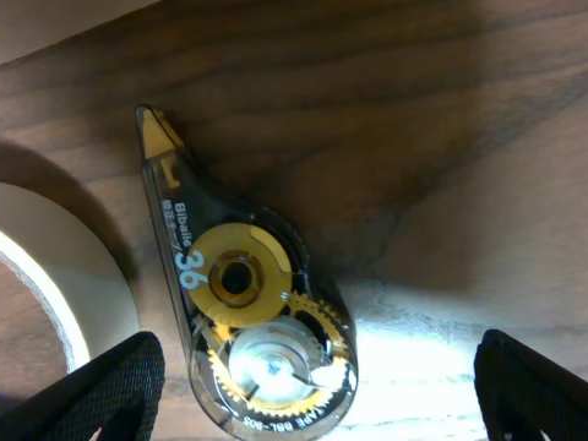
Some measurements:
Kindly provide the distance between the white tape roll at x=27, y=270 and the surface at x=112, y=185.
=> Approximately 3 cm
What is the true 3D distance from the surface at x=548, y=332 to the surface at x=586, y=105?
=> Approximately 6 cm
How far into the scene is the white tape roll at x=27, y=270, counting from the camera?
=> Approximately 10 cm
